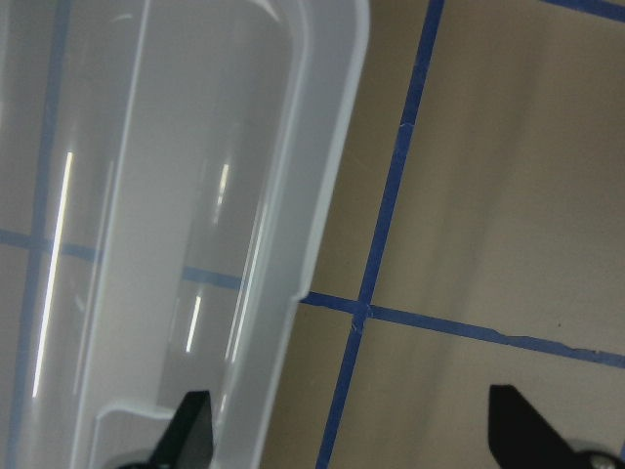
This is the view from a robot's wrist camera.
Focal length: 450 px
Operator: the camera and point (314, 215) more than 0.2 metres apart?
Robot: Yep
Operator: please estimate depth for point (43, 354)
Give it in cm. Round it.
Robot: 34 centimetres
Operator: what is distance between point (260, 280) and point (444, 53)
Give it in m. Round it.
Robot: 0.20 metres
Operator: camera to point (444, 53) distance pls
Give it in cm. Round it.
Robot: 31 centimetres
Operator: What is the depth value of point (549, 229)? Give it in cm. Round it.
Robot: 33 centimetres
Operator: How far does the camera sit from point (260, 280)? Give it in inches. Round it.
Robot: 13 inches
